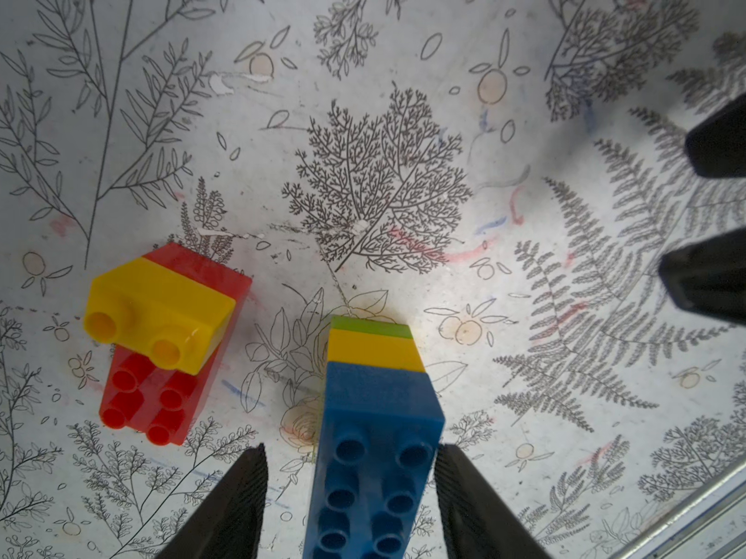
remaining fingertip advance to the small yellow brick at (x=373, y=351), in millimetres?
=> Looking down the gripper's axis, the fingertips are behind the small yellow brick at (x=373, y=351) by 21 mm.
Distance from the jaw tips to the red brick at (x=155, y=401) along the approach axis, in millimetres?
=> For the fingertips to be even with the red brick at (x=155, y=401), the arm must advance 19 mm.
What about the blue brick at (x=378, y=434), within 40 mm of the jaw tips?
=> yep
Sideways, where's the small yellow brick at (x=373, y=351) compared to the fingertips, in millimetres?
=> The off-center distance of the small yellow brick at (x=373, y=351) from the gripper centerline is 9 mm to the right.
